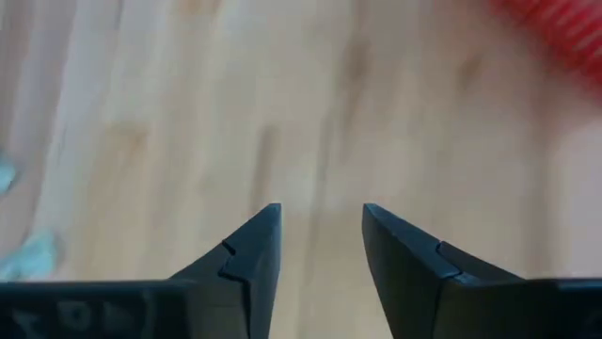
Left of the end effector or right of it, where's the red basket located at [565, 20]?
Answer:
From what I can see, right.
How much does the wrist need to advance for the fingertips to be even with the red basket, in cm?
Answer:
5.3 centimetres from the fingertips.
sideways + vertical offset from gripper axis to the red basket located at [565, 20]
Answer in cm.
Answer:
The gripper should go 10.7 centimetres right and 7.0 centimetres up.
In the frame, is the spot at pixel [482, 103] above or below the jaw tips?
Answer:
In the frame, the spot at pixel [482, 103] is above the jaw tips.
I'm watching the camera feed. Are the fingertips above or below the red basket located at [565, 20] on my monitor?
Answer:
In the shot, the fingertips are below the red basket located at [565, 20].
